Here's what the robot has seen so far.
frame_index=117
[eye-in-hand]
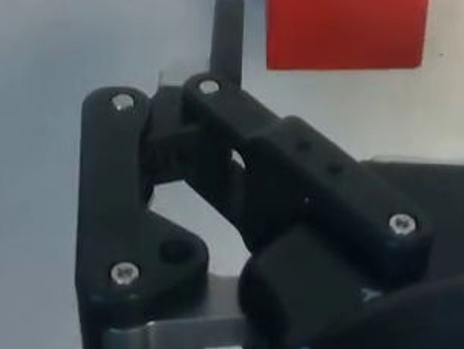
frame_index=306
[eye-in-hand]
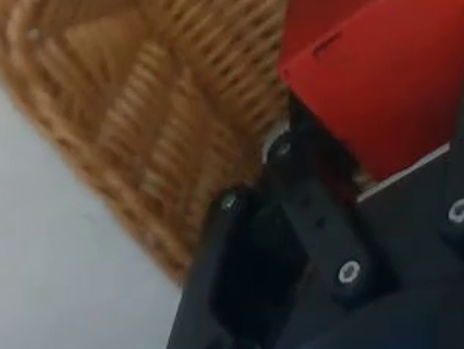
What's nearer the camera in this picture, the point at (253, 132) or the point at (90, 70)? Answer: the point at (90, 70)
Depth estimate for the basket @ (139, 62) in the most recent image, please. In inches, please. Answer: about 12.3 in
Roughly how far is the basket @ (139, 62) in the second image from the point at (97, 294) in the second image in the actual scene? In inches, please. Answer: about 5.4 in
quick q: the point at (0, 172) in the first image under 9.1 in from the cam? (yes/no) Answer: no
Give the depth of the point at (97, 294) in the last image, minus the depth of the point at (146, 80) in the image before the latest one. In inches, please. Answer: 2.4 in
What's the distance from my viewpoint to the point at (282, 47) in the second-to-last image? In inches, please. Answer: about 11.5 in
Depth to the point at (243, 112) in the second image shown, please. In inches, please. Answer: about 13.3 in
